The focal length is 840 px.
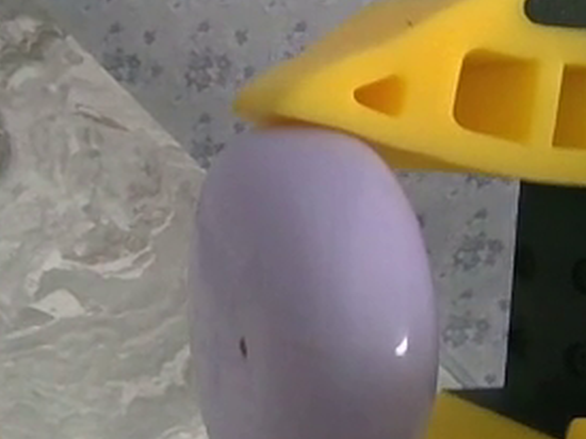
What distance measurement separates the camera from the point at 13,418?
0.454 meters

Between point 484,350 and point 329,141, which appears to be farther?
point 484,350

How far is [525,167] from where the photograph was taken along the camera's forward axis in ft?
0.344

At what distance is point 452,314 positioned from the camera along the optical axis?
0.810 m

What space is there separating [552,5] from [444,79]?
1.7 centimetres

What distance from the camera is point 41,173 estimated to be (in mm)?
571

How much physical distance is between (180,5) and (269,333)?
67.0 cm

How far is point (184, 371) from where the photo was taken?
566 mm

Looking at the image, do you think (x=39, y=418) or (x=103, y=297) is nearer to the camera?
(x=39, y=418)

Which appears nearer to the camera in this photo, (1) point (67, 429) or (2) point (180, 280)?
(1) point (67, 429)

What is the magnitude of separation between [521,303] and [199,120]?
2.060 feet

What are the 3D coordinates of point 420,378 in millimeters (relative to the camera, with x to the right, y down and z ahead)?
(14, 17, 92)

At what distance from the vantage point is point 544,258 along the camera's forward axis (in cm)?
16.5

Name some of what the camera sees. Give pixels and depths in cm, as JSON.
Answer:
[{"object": "charging case", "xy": [314, 322], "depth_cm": 8.8}]

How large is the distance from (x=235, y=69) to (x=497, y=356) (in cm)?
37.1

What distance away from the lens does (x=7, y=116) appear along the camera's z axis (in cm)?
57.7

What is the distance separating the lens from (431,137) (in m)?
0.102

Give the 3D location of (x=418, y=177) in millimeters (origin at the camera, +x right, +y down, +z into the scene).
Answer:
(112, -38, 751)
